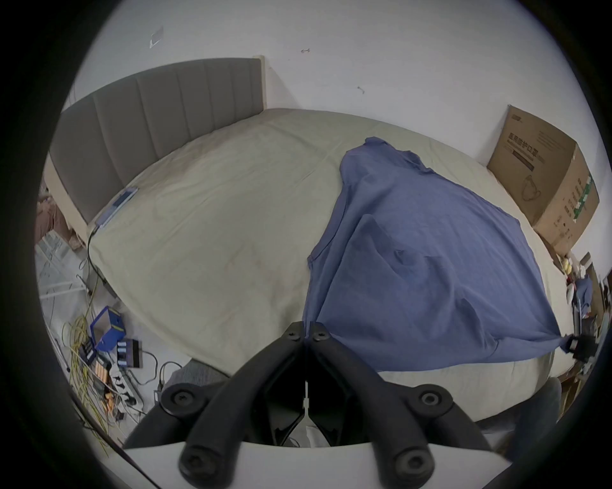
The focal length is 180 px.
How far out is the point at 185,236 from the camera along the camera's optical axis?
0.754 ft

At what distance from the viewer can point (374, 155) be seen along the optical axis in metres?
0.40

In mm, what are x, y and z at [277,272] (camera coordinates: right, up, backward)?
(-33, -31, -202)

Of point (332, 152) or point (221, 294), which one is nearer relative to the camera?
point (221, 294)

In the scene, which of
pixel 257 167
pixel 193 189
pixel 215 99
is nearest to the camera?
pixel 193 189

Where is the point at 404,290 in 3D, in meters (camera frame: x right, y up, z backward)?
(0.110, -0.050, -0.178)

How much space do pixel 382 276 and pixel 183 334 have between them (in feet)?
0.74

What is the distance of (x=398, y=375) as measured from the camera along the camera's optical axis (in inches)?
5.18

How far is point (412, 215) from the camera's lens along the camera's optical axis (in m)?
0.27

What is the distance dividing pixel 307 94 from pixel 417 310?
1183mm

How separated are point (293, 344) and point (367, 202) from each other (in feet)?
0.80

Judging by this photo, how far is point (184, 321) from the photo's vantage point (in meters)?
0.16

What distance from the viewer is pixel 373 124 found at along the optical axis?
70.9 centimetres

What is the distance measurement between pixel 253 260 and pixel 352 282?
11.7 centimetres

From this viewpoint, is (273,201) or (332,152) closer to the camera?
(273,201)

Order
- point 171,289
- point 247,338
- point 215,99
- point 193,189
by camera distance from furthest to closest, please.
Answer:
point 215,99, point 193,189, point 171,289, point 247,338

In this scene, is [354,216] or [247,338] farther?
[354,216]

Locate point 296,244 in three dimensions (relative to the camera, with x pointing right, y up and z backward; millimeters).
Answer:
(-12, 1, -229)

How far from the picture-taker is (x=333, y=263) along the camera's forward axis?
0.20 meters

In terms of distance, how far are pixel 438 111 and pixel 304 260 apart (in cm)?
115.2

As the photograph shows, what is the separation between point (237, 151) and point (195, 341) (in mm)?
450

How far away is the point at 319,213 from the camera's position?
0.27 meters

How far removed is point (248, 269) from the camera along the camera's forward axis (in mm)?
202
